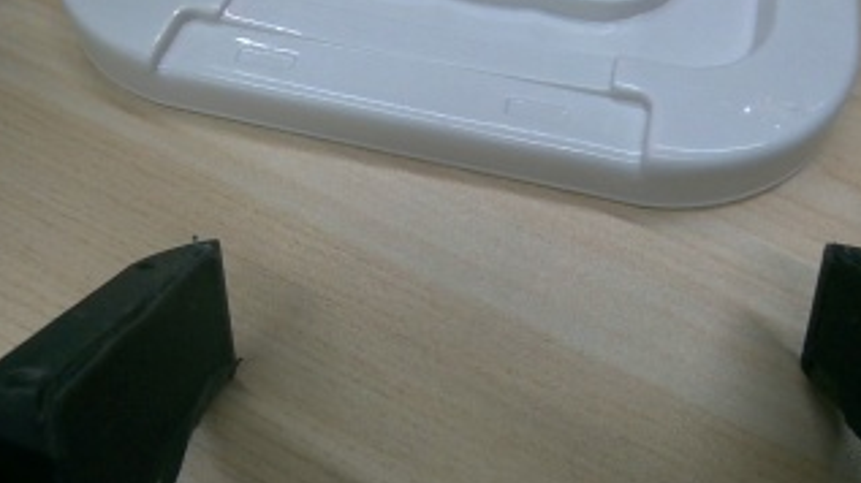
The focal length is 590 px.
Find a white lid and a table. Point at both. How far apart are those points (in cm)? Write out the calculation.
White lid: pixel (460, 61), depth ≈ 11.6 cm
Table: pixel (433, 305), depth ≈ 10.2 cm
Difference across the image ≈ 4.6 cm
Depth difference = 11.6 - 10.2 = 1.4 cm
Total distance = √(difference across the image² + depth difference²) = √(4.6² + 1.4²) = 4.8 cm
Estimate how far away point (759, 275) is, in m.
0.104
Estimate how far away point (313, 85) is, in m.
0.111
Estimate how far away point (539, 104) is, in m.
0.108
